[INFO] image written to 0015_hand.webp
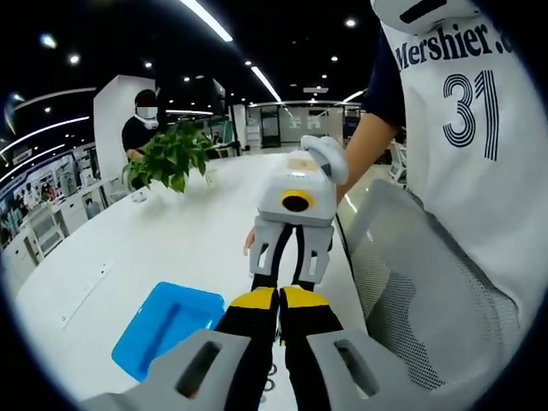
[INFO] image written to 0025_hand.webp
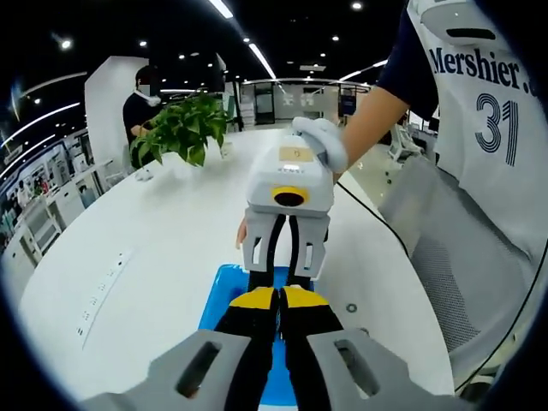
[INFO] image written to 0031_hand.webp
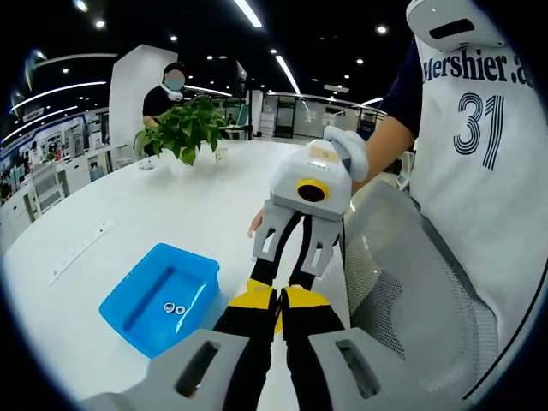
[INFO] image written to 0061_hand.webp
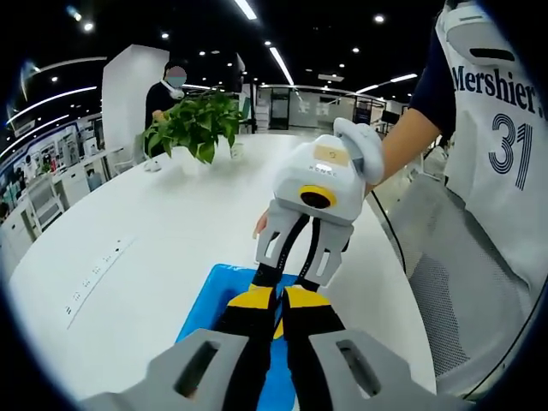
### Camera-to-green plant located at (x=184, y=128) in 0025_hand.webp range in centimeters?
The camera is 48.9 cm from the green plant located at (x=184, y=128) in 0025_hand.webp.

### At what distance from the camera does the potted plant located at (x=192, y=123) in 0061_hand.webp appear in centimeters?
Roughly 49.8 cm from the viewpoint.

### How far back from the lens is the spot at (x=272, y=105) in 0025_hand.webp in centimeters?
About 535.6 cm from the camera.

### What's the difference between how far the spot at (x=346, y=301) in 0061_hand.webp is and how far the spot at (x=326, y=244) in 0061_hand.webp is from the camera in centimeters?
Something like 6.6 cm.

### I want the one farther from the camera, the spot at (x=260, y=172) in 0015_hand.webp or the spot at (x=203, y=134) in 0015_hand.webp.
The farther one is the spot at (x=260, y=172) in 0015_hand.webp.

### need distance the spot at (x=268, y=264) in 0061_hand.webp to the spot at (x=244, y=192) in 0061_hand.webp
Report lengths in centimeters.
Somewhere around 39.5 cm.

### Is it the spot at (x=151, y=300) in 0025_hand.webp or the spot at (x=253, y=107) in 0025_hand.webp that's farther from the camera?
My answer is the spot at (x=253, y=107) in 0025_hand.webp.

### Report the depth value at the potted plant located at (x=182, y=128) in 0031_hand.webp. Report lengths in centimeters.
The depth is 53.4 cm.

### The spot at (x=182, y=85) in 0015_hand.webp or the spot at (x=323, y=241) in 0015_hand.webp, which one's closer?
The spot at (x=323, y=241) in 0015_hand.webp is closer to the camera.

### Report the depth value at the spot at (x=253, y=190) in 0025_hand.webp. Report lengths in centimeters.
It's about 14.6 cm away.

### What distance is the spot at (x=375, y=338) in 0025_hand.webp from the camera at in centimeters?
16.2 cm, roughly.

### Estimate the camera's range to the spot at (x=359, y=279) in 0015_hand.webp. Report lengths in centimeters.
That's 30.1 cm.

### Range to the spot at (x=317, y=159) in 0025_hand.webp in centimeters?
Roughly 13.9 cm.

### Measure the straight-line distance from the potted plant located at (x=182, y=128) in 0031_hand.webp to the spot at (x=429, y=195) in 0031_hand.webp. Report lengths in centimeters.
Roughly 70.8 cm.

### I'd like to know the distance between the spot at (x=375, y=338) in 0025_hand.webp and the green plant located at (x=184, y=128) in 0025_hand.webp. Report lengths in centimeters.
Best guess: 68.3 cm.

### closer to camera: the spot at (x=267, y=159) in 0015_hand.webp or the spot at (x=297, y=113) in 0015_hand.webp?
It looks like the spot at (x=267, y=159) in 0015_hand.webp is nearer.

